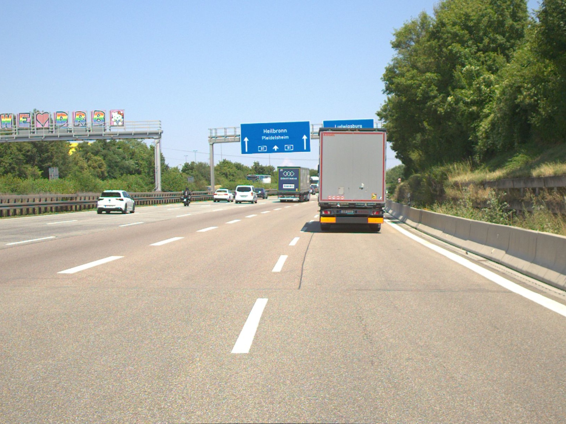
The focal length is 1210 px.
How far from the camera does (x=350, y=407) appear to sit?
29.3 ft

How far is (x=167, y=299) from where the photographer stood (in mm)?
17469

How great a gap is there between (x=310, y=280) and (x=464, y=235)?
1644cm

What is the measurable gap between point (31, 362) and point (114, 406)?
245 cm

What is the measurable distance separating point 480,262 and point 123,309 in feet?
42.7

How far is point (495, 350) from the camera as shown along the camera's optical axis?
12260 mm

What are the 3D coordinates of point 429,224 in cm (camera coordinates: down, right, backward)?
(50, 605, -5026)

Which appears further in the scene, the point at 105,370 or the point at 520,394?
the point at 105,370

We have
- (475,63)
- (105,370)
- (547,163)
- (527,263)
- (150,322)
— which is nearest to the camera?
(105,370)

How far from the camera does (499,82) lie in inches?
2072

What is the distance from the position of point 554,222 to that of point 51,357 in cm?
1559

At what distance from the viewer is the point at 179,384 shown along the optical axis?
981 cm

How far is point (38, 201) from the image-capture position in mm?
66484

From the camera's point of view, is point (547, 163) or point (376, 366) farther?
point (547, 163)

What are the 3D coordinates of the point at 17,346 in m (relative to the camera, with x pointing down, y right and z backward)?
(1.35, -2.70, -12.27)

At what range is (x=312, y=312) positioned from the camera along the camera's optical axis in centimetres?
1589

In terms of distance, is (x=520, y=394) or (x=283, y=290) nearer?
(x=520, y=394)

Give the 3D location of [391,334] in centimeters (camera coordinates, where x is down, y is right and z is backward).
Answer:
(137, 122, -1361)

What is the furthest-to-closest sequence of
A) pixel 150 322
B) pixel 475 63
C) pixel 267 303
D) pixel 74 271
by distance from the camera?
pixel 475 63
pixel 74 271
pixel 267 303
pixel 150 322

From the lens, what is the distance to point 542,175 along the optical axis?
32237mm

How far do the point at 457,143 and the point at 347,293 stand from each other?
50.4 metres

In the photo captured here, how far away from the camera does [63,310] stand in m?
15.7

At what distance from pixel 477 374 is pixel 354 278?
37.7 ft
